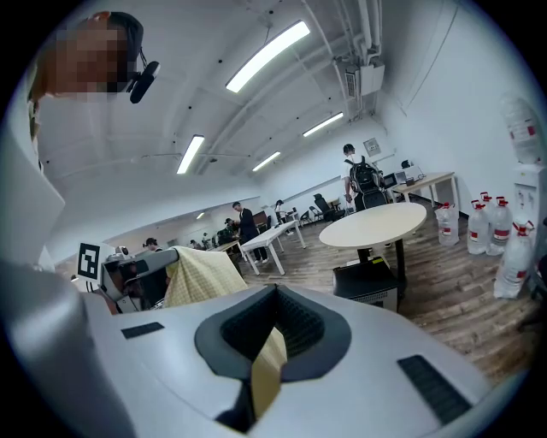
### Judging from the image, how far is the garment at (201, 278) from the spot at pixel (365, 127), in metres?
Around 6.45 meters

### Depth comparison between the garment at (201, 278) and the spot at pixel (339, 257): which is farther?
The spot at pixel (339, 257)

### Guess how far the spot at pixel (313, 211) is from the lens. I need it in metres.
Around 5.70 meters

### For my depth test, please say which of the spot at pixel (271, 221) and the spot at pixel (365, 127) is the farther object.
The spot at pixel (271, 221)

